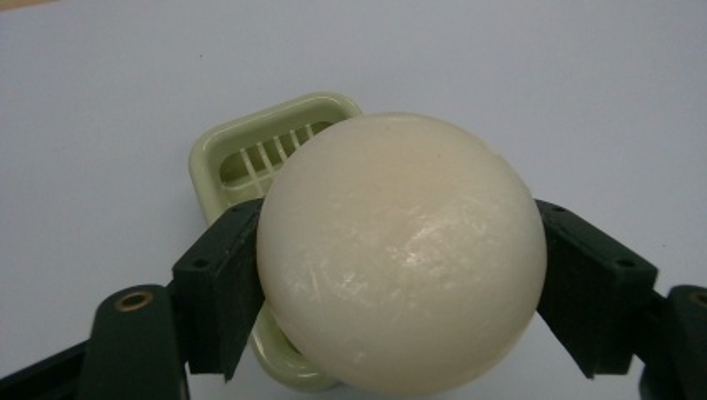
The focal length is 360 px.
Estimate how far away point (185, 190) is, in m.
0.189
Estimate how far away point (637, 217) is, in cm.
19.1
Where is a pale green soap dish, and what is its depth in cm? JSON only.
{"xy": [242, 152], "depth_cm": 17.7}
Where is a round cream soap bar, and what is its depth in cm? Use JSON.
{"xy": [401, 237], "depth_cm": 6.9}
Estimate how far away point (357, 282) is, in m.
0.067
